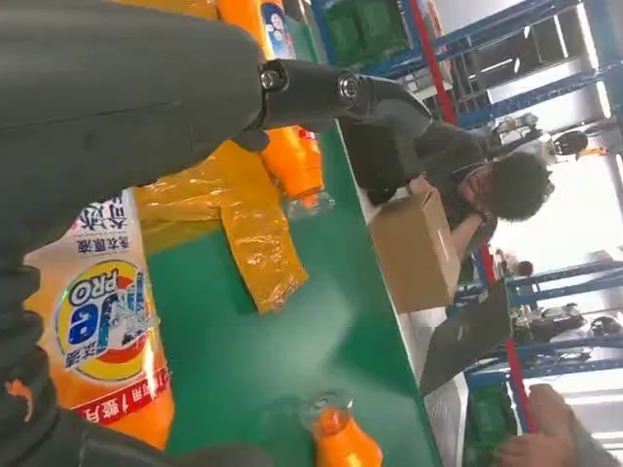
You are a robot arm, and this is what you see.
Distance of the point at [337, 416] from the lens? Tell me briefly.

Approximately 44.6 centimeters.

Can you measure the point at [400, 268] to the point at [309, 144]? Tell me briefly.

About 43.0 centimeters.

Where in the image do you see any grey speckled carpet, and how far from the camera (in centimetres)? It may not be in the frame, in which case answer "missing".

missing

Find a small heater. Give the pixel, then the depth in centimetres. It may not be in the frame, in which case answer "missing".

missing

Please tell me the depth of the label located at [103, 320] as seen from the camera. Tell me briefly. It may not be in the frame, in which case answer "missing".

Somewhere near 21.4 centimeters.

